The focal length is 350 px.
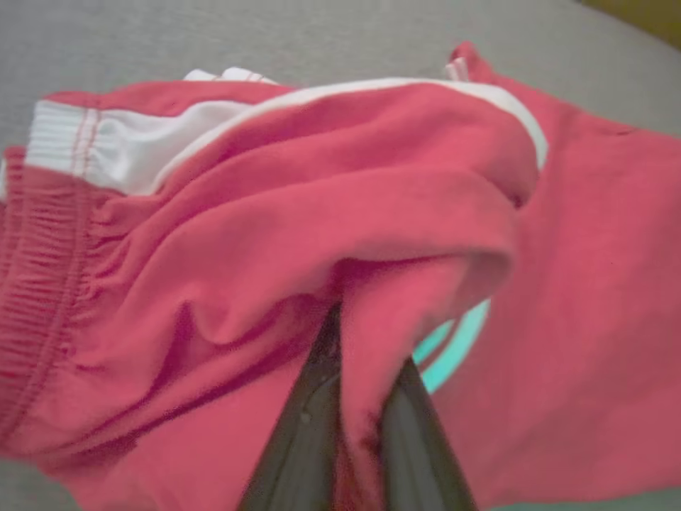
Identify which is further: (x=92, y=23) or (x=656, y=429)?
(x=92, y=23)

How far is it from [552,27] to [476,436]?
327mm

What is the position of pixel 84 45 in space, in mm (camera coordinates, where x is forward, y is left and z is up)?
(187, 131, 107)

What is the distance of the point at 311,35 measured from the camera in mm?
218

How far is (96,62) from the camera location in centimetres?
18.3

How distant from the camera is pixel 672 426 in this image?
6.02 inches

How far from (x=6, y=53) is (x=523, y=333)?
288 millimetres

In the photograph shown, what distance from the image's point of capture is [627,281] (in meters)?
0.172

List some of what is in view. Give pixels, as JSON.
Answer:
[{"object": "gathered waistband", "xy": [42, 297]}]

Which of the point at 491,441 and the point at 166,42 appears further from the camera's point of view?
the point at 166,42

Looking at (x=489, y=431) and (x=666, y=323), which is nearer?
(x=489, y=431)

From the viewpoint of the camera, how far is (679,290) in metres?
0.174

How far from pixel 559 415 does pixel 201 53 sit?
0.253 meters

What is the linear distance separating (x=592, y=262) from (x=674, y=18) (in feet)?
1.181

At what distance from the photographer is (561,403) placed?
0.482 feet

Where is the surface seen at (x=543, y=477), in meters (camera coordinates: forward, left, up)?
(0.141, -0.089, -0.098)

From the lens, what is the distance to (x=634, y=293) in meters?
0.170

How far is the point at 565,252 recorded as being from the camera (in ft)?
0.584
